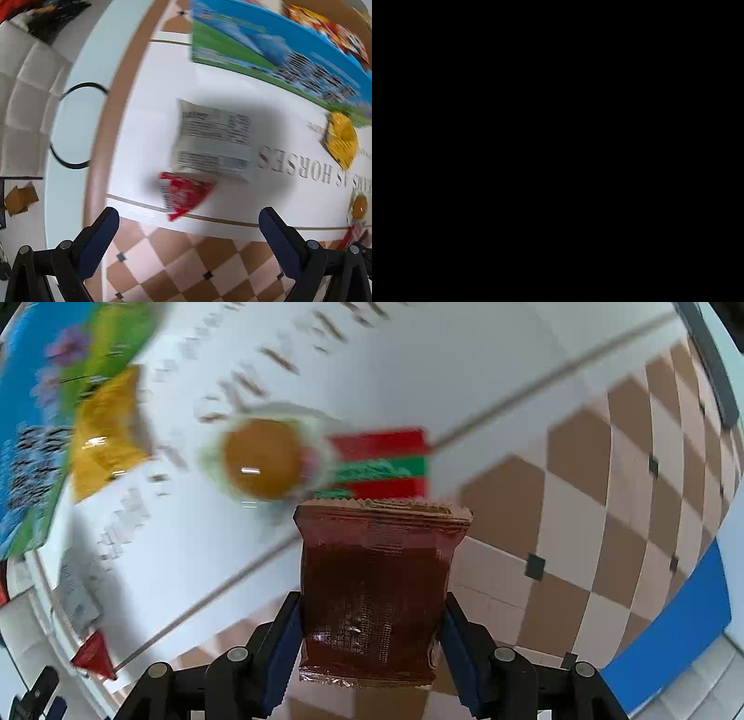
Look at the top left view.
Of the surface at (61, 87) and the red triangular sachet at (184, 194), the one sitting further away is the surface at (61, 87).
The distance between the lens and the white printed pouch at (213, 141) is 20.3 cm.
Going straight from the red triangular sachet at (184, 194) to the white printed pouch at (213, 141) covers 7.1 cm.
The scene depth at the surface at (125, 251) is 19.4 cm.
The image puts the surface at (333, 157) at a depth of 19.8 cm.
